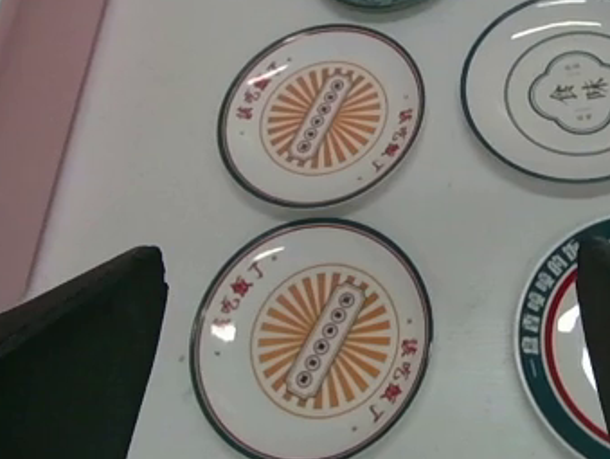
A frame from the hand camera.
Question: Is the gap between the camera and point (297, 137) smaller than 1000 mm?
Answer: yep

Question: Not the pixel distance, the real one: how far is point (222, 125) from point (297, 137)? I need it in mm.
Answer: 69 mm

Question: Does the camera see point (222, 125) from a shorter distance than point (99, 281)?
Answer: nope

Question: between point (200, 413) and point (135, 206) which is further from camera
Answer: point (135, 206)

